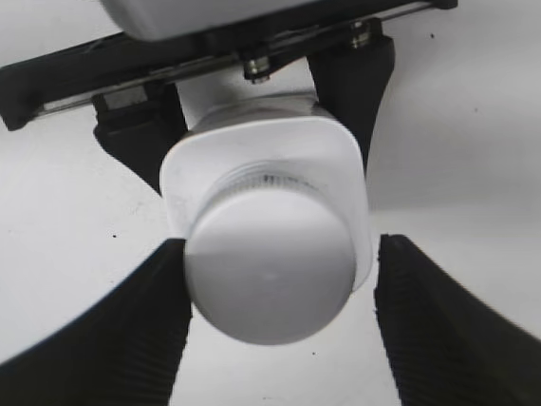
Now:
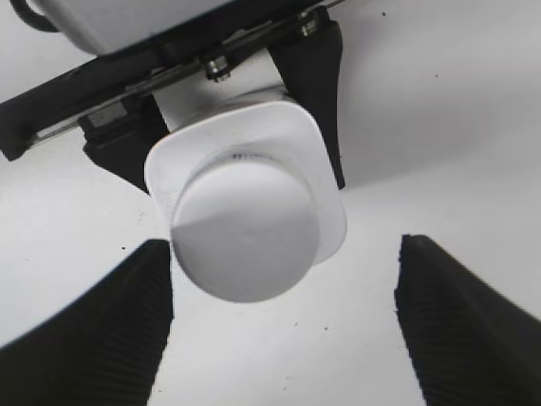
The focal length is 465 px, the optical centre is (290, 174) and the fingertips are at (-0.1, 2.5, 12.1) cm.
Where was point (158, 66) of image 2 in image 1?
[192, 55]
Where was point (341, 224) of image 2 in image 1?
[368, 262]
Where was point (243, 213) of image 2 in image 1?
[269, 248]
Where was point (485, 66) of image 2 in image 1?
[529, 106]
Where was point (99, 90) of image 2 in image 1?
[120, 69]
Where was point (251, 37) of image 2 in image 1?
[294, 39]
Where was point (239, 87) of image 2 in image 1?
[267, 88]
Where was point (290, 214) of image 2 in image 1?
[321, 252]
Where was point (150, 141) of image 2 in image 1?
[169, 136]
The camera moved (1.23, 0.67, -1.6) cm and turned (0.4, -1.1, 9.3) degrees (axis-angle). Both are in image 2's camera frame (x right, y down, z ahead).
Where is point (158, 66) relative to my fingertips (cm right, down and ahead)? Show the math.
In image 1: (192, 55)
Lens distortion: small
Corrected for the turn = (192, 55) rotated by (-0.4, 1.1, -9.3) degrees = (184, 75)
Shift in x = 184 − 158 = 26 px
Pixels from centre = 184 − 290 = -106 px
Depth = (focal length × move right − pixels from centre × move ahead) ÷ shift = (465 × 1.23 − (-106) × (-1.6)) ÷ 26 = (571.95 − 169.6) ÷ 26 = 402.35 ÷ 26 = 15.5 cm
Right of the camera = (x − centre x) × depth ÷ focal length = (158 − 290) × 15.5 ÷ 465 = -4.4 cm
Down from the camera = (y − centre y) × depth ÷ focal length = (66 − 174) × 15.5 ÷ 465 = -3.6 cm
Offset = (right, down, depth) − fingertips = (-4.4, -3.6, 15.5) − (-0.1, 2.5, 12.1) = (-4.3, -6.1, 3.4) cm
Would closing now pinch that exact spot? no
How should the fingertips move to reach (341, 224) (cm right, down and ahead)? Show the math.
In image 1: (368, 262)
Lens distortion: small
Corrected for the turn = (368, 262) rotated by (-0.4, 1.1, -9.3) degrees = (391, 251)
Shift in x = 391 − 341 = 50 px
Pixels from centre = 391 − 290 = 101 px
Depth = (focal length × move right − pixels from centre × move ahead) ÷ shift = (465 × 1.23 − 101 × (-1.6)) ÷ 50 = (571.95 − (-161.6)) ÷ 50 = 733.55 ÷ 50 = 14.7 cm
Right of the camera = (x − centre x) × depth ÷ focal length = (341 − 290) × 14.7 ÷ 465 = 1.6 cm
Down from the camera = (y − centre y) × depth ÷ focal length = (224 − 174) × 14.7 ÷ 465 = 1.6 cm
Offset = (right, down, depth) − fingertips = (1.6, 1.6, 14.7) − (-0.1, 2.5, 12.1) = (1.7, -0.9, 2.6) cm
Would closing now pinch that exact spot? no
